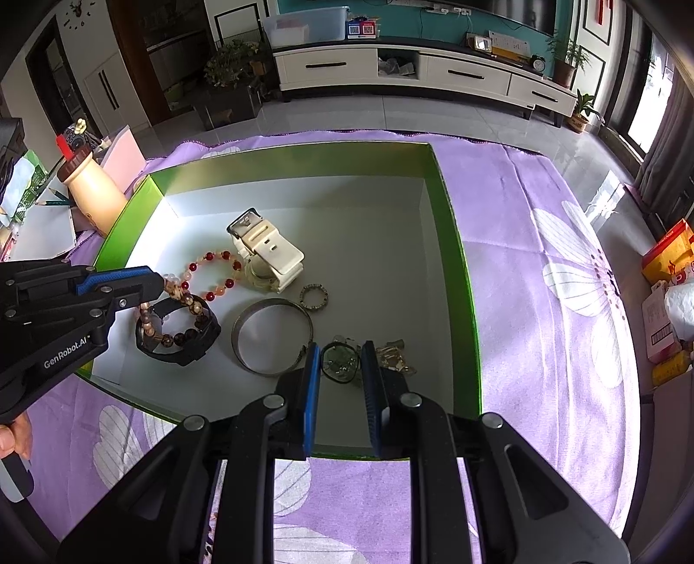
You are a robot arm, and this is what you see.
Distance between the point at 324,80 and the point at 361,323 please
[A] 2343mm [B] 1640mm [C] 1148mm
B

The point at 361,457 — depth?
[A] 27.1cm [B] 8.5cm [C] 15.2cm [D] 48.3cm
B

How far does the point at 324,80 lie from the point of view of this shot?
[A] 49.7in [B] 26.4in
A

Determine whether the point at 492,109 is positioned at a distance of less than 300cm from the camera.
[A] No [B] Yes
B

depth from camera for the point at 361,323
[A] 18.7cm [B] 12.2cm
A

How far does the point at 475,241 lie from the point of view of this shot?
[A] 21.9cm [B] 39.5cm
A

